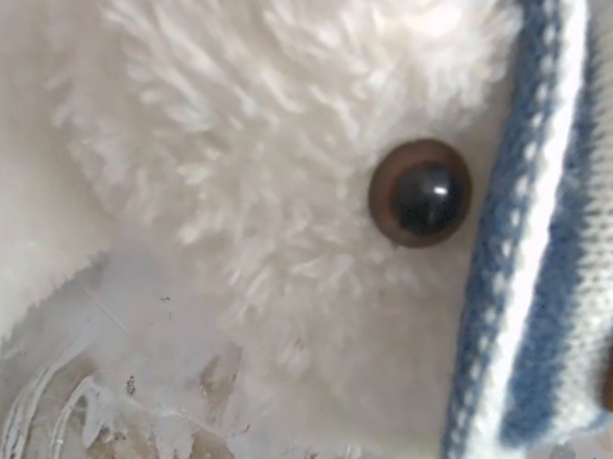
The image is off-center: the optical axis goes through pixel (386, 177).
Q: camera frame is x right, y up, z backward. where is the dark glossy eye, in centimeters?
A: 0.6, 0.3, -7.8
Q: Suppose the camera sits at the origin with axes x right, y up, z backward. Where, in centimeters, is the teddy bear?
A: -3.2, 2.4, -7.6
